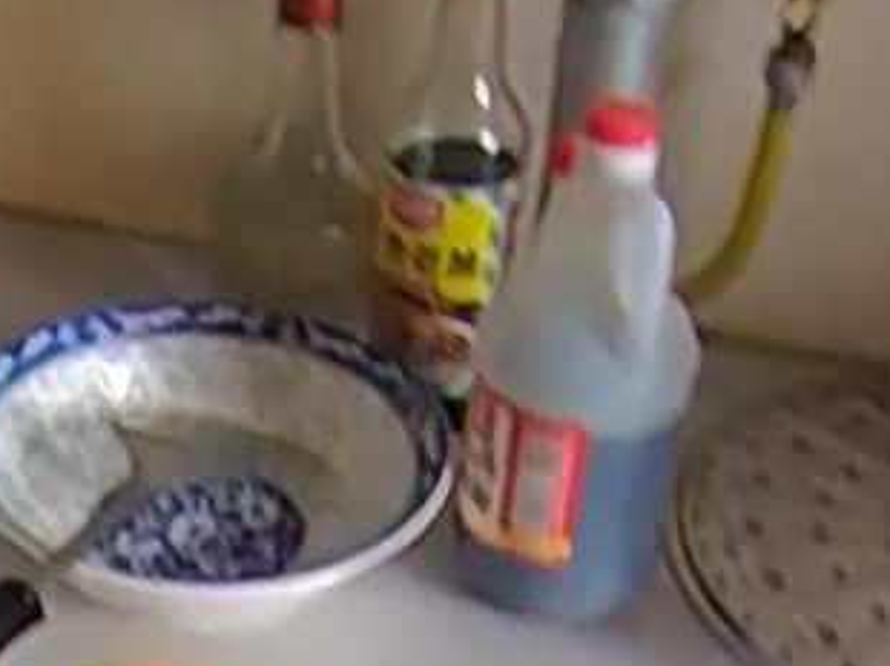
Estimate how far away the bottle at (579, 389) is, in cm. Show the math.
Edge pixels: (649, 102), (525, 613)
Real size ≈ 22.0 cm
Size in the image = √((649 − 525)² + (613 − 102)²) = 526 px
Focal length ≈ 1890 px
Distance = focal length × real size / size in the image = 1890 × 22.0 / 526 = 79.0 cm
